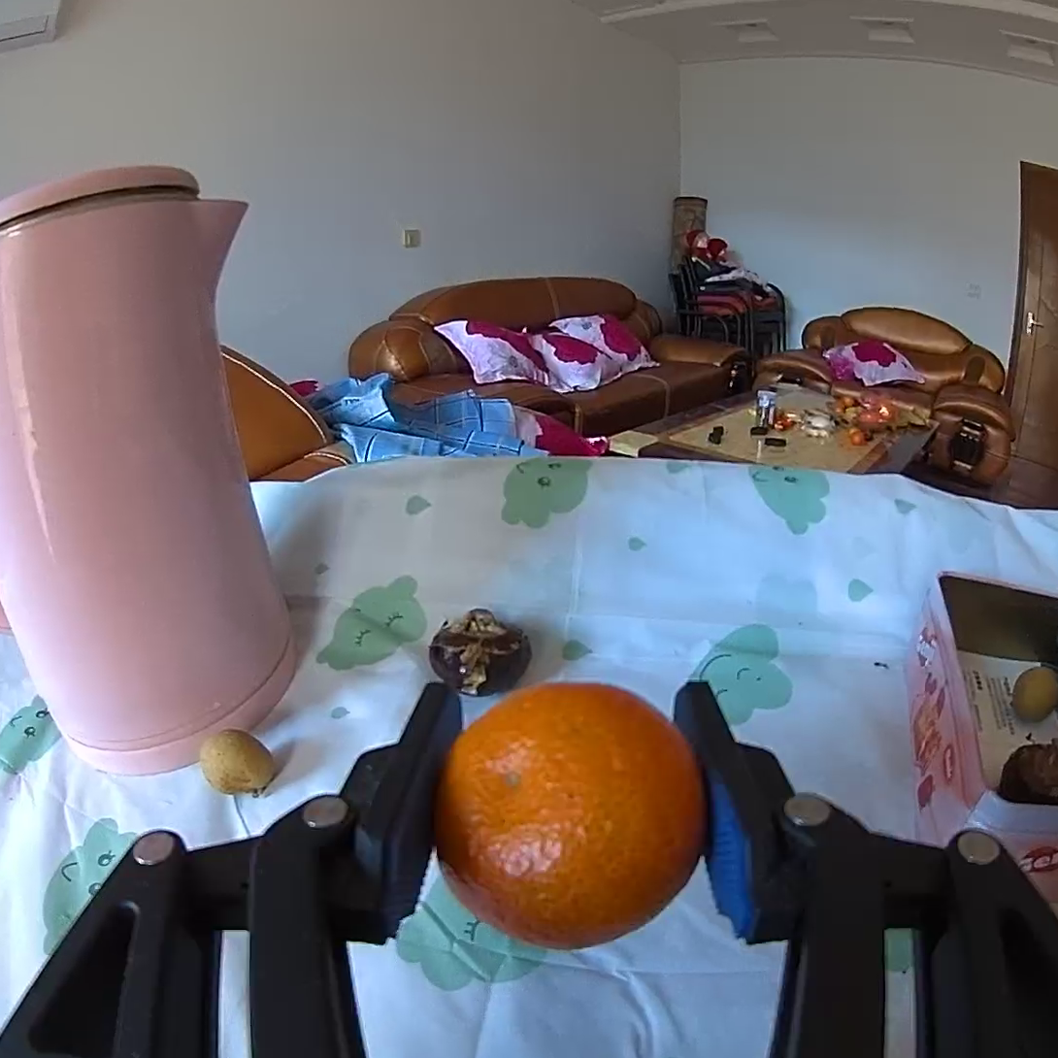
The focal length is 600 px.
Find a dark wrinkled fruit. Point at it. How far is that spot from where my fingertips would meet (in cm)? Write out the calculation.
Where the fingertips would meet: at (564, 702), depth ≈ 13.1 cm
Dark wrinkled fruit: at (480, 650), depth ≈ 24.1 cm
Forward = object depth - fingertip depth = 24.1 - 13.1 = 11.0 cm
Right of the fingertips ≈ -3.5 cm
Down from the fingertips ≈ 0.8 cm
Distance = √(forward² + right² + down²) = √(11.0² + (-3.5)² + 0.8²) = 11.6 cm
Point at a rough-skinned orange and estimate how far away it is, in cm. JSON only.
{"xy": [569, 815], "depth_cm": 7.8}
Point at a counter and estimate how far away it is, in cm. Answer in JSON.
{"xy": [680, 563], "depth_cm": 29.5}
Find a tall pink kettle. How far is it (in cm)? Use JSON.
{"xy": [88, 466], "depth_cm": 15.3}
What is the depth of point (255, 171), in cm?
179.8
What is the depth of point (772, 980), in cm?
13.0
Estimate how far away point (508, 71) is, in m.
2.518
